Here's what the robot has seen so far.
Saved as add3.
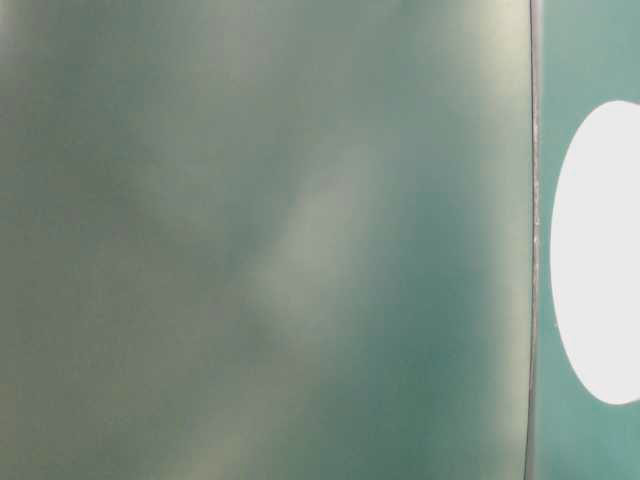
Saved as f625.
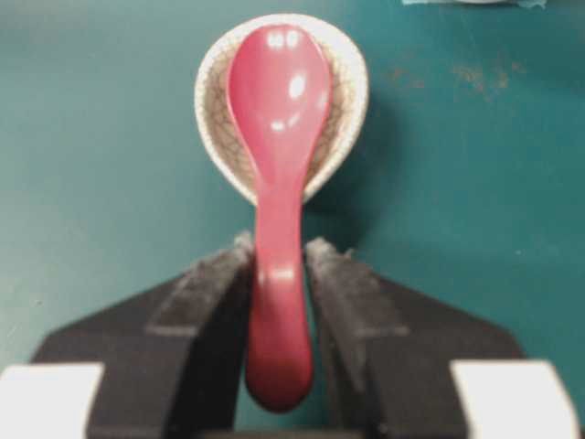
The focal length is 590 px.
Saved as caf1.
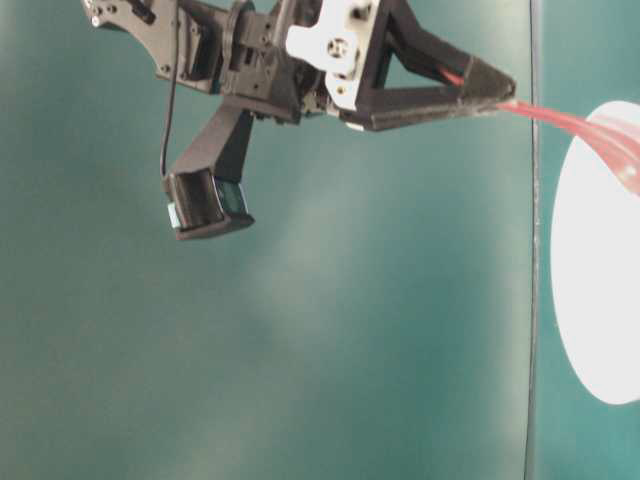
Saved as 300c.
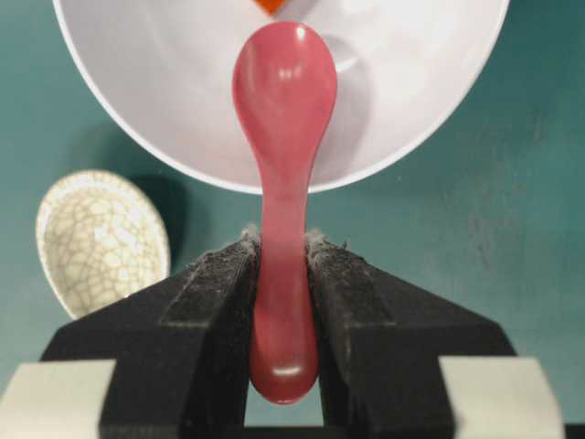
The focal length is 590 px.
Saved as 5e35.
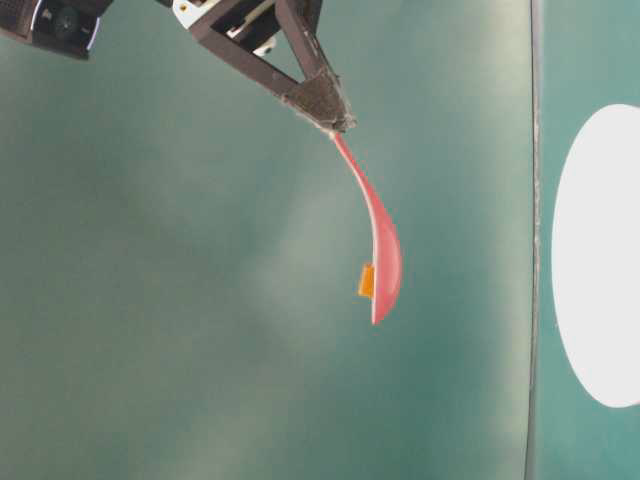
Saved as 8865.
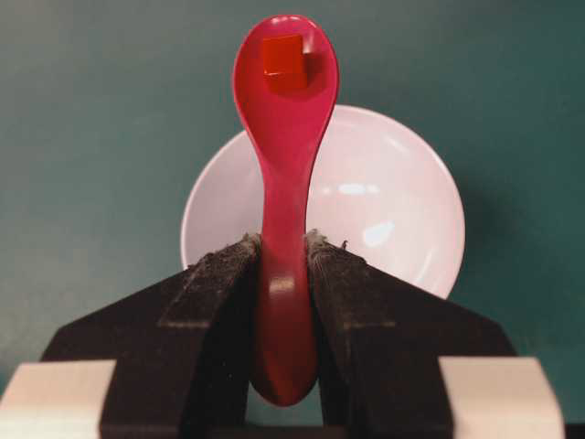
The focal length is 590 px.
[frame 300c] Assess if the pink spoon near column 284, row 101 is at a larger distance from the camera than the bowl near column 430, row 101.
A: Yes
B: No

B: No

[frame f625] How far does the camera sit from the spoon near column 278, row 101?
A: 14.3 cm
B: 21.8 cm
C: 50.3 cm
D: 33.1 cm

B: 21.8 cm

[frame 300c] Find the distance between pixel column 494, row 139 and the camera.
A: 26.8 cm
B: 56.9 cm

A: 26.8 cm

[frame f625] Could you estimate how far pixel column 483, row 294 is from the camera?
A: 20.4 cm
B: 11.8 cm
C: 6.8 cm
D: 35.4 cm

A: 20.4 cm

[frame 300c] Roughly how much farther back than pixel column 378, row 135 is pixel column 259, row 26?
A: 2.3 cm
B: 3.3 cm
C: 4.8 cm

B: 3.3 cm

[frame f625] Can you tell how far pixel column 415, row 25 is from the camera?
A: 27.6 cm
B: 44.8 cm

A: 27.6 cm

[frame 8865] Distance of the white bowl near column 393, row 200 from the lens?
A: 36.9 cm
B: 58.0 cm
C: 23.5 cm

A: 36.9 cm

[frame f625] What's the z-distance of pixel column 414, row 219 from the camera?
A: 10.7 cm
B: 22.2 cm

B: 22.2 cm

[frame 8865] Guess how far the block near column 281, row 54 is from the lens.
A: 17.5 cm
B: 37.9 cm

A: 17.5 cm

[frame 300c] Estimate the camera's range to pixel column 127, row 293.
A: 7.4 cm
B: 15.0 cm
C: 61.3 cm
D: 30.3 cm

D: 30.3 cm

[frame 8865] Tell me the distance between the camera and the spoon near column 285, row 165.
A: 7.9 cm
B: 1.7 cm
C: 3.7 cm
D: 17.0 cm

D: 17.0 cm

